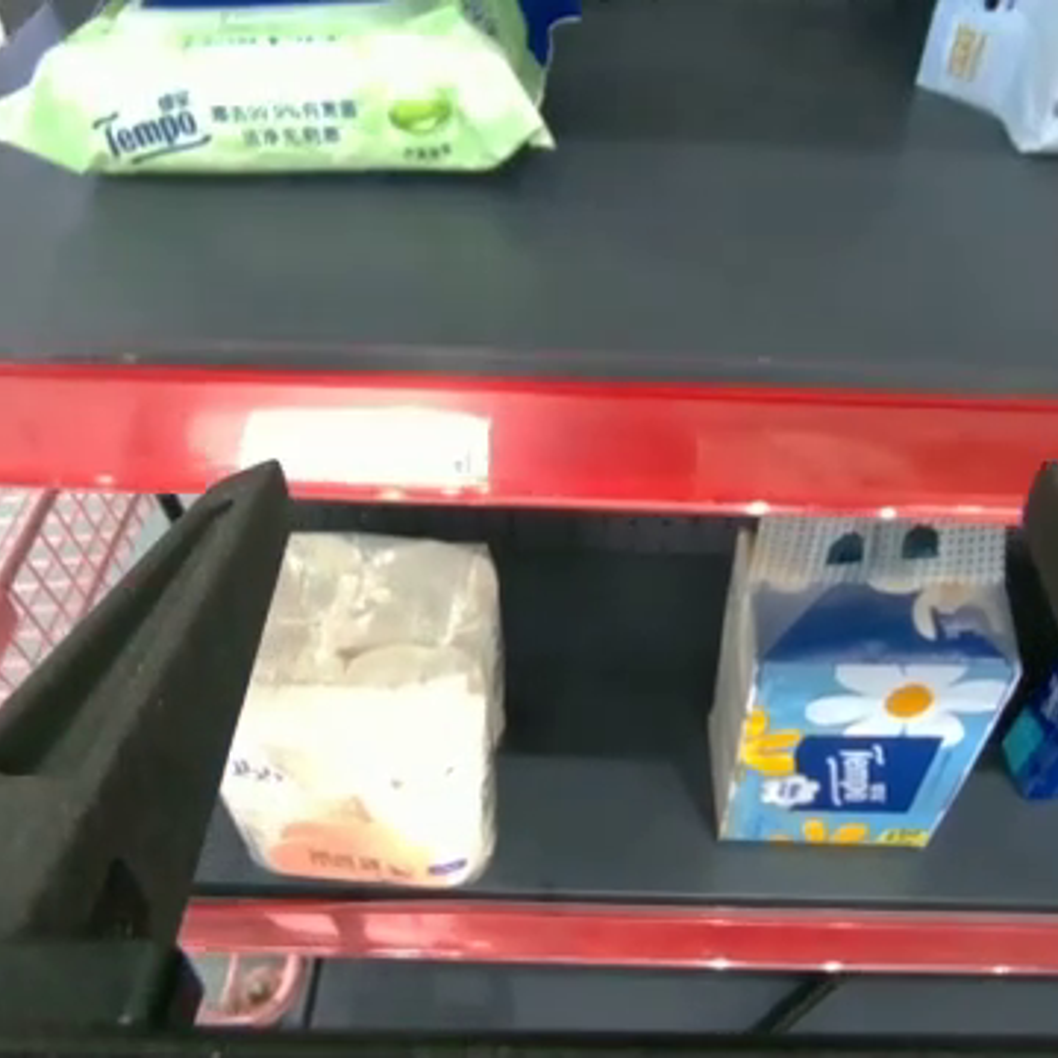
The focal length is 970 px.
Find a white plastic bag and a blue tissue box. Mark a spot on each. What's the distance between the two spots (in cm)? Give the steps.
White plastic bag: at (362, 706), depth ≈ 51.6 cm
Blue tissue box: at (877, 721), depth ≈ 51.7 cm
Gap across the image ≈ 27.5 cm
Depth gap = 51.7 − 51.6 = 0.1 cm
Straight-line distance = √(gap across the image² + depth gap²) = √(27.5² + 0.1²) = 27.5 cm
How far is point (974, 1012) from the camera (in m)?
0.911
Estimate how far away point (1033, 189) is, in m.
0.368
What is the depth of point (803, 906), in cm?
60.8
